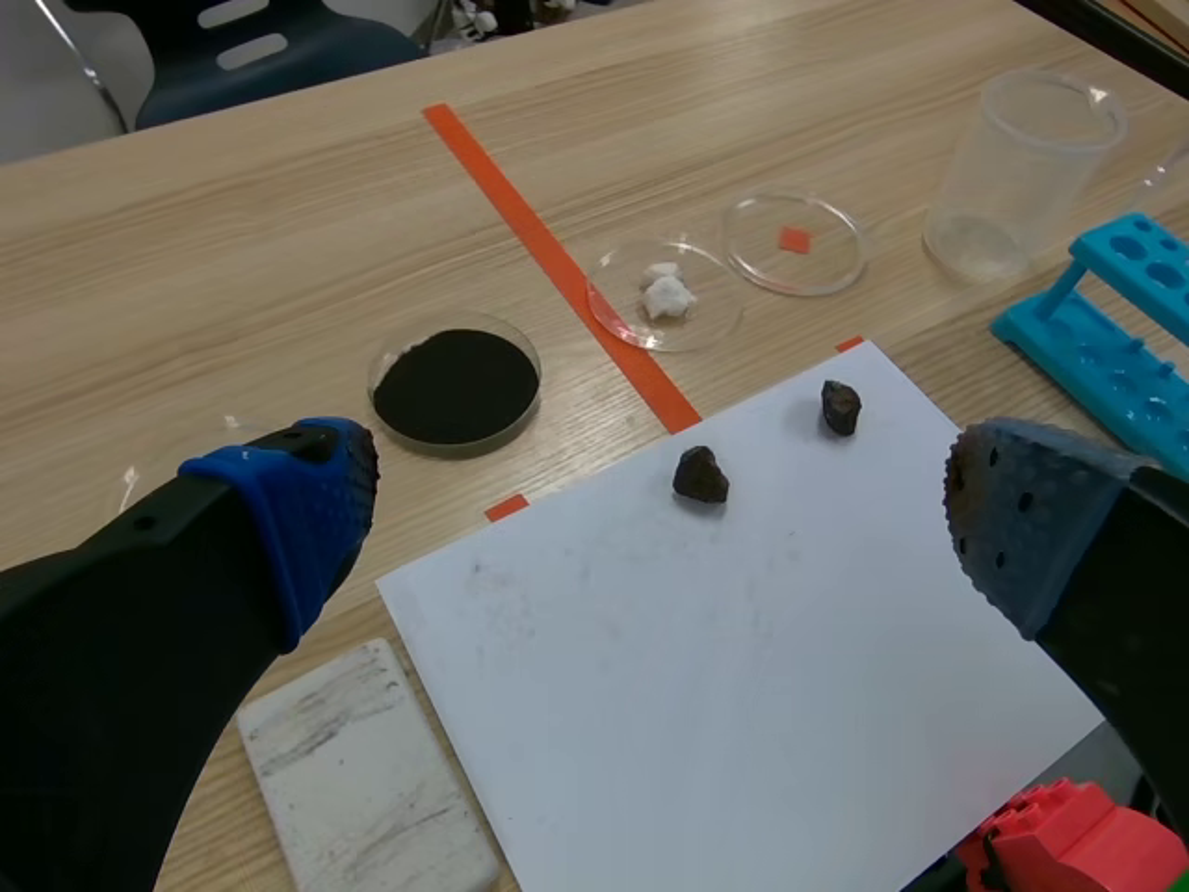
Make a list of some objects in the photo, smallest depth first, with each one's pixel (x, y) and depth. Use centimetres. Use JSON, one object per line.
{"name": "red plastic object", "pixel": [1065, 835], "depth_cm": 23.8}
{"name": "white paper sheet", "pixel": [753, 649], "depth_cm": 31.3}
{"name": "dark brown rock", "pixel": [699, 476], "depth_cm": 34.2}
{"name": "orange tape strip", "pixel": [517, 502], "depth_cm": 34.8}
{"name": "petri dish", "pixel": [158, 458], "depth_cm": 35.1}
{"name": "dark brown rock", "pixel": [842, 406], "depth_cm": 36.8}
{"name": "clear plastic cup", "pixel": [1035, 140], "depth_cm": 37.6}
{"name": "petri dish", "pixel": [454, 385], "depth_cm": 38.0}
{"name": "blue test tube rack", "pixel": [1134, 393], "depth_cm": 38.7}
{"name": "orange tape strip", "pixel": [641, 370], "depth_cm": 39.5}
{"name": "white cotton ball", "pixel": [667, 296], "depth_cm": 41.3}
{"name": "petri dish", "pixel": [615, 283], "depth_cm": 43.0}
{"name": "petri dish", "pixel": [833, 257], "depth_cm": 45.4}
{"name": "orange square piece", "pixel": [794, 240], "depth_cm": 46.1}
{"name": "dark blue chair", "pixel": [326, 45], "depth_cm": 108.4}

